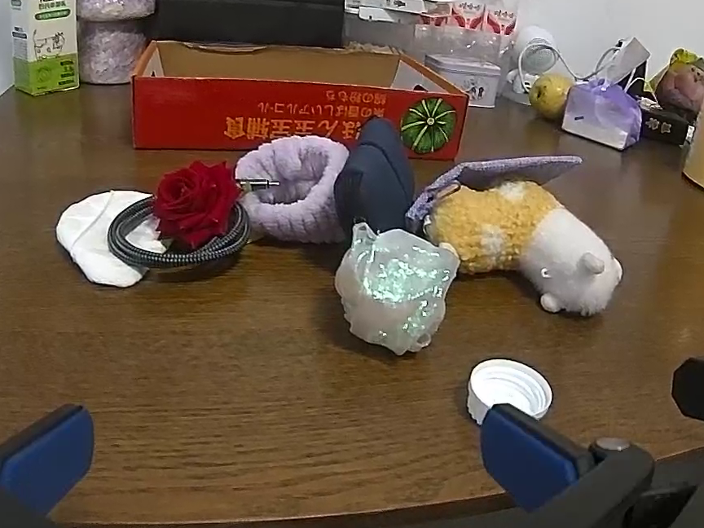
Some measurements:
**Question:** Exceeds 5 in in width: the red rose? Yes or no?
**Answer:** No

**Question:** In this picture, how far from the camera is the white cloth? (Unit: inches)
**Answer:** 14.9

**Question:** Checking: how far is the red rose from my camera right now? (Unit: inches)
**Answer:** 14.3

